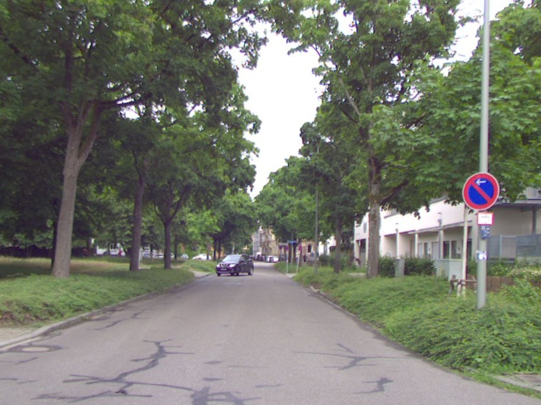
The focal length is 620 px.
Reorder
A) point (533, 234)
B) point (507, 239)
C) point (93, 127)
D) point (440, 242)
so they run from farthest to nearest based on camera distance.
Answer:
1. point (440, 242)
2. point (507, 239)
3. point (533, 234)
4. point (93, 127)

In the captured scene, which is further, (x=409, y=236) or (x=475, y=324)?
(x=409, y=236)

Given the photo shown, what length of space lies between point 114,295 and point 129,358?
10.1 meters

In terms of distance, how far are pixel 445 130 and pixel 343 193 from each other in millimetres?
20653

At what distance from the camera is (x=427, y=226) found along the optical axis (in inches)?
1796

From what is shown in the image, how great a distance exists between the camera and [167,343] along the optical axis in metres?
10.1

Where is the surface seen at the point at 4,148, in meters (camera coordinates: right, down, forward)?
(-9.41, -1.86, 21.31)

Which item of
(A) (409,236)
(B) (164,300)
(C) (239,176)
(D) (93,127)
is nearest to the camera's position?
(D) (93,127)

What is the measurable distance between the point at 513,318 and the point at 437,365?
146 cm

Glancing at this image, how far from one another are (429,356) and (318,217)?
91.0 ft

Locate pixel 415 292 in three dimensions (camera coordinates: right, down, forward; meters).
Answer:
(3.59, 2.20, 15.79)

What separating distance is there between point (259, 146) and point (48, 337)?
19327mm

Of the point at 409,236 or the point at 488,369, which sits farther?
the point at 409,236

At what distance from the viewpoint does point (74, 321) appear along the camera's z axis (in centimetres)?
1343

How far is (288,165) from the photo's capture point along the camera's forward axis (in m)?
62.4

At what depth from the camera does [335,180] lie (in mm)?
36060

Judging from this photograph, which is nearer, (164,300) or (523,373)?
(523,373)

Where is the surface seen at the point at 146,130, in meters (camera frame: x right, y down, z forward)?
(-4.35, -2.40, 21.58)

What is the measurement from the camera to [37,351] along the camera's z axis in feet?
30.3

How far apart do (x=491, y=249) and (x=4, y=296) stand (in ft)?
87.8

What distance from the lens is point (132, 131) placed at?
20.6 meters

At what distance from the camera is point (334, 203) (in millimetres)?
37763

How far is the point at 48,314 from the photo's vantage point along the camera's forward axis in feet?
42.7
